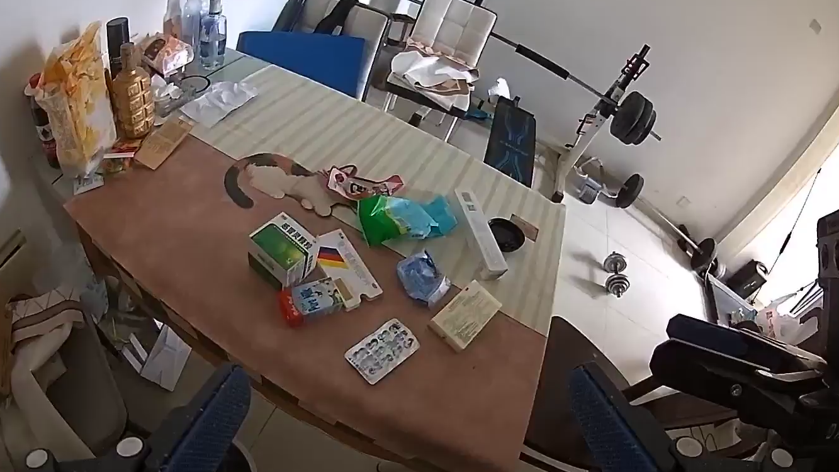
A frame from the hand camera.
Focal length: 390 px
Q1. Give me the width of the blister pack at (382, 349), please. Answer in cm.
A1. 6.7 cm.

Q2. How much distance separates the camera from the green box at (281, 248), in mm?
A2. 556 mm.

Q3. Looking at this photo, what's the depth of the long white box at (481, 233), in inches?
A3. 30.3 in.

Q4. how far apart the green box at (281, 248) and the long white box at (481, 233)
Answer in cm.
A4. 40.0 cm.

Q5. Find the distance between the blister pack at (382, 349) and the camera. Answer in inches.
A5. 23.2 in.

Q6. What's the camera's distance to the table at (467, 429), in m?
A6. 0.551 m.

